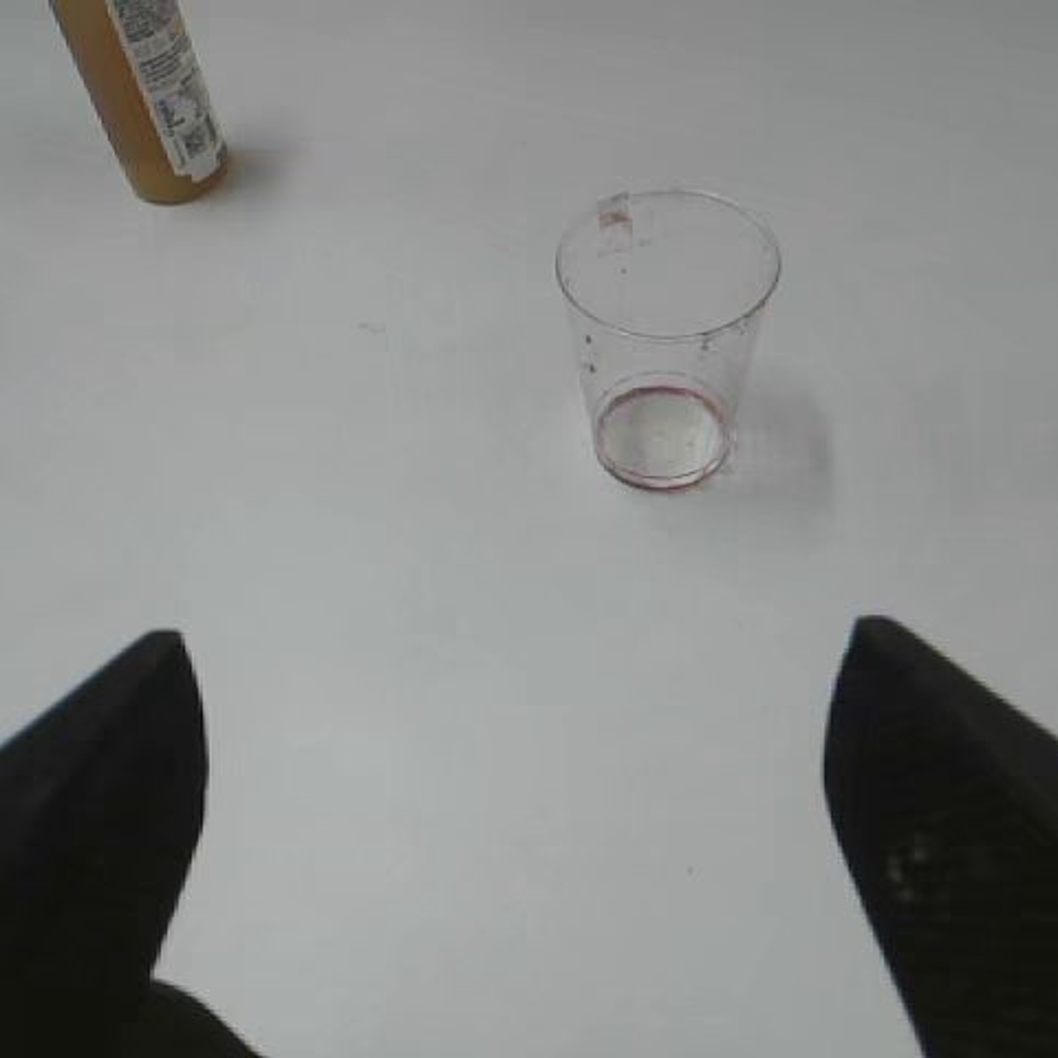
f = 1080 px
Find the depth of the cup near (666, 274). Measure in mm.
397 mm.
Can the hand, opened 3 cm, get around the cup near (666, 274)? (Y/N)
N.
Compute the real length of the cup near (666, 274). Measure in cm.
10.3 cm.
